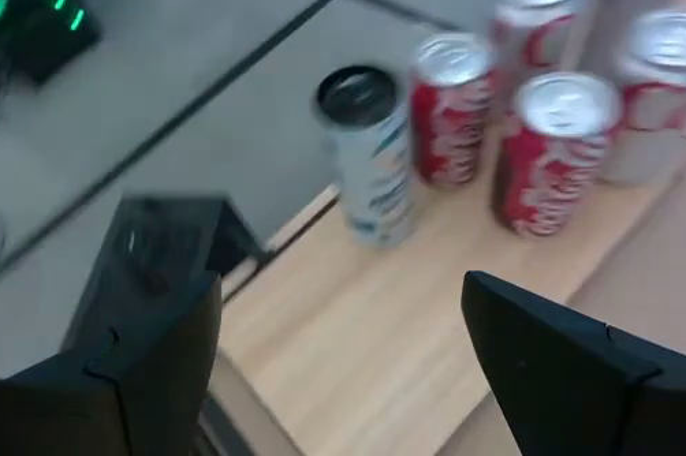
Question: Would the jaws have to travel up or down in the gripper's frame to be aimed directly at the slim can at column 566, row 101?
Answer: up

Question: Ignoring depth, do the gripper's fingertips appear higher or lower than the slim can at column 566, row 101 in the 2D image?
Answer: lower

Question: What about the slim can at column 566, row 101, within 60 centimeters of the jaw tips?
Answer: yes

